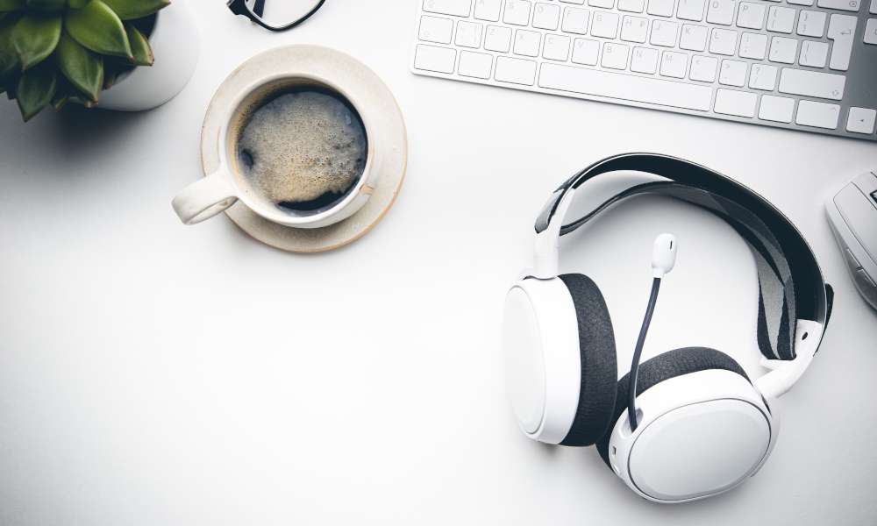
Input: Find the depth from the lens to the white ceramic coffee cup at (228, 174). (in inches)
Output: roughly 10.9 in
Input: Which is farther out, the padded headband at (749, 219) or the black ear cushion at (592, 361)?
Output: the padded headband
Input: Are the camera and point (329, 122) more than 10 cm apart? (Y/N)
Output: Y
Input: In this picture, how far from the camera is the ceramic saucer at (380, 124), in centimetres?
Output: roughly 33.5 cm
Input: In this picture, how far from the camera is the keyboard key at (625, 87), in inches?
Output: roughly 13.4 in
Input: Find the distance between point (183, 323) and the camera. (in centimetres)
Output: roughly 35.4 cm
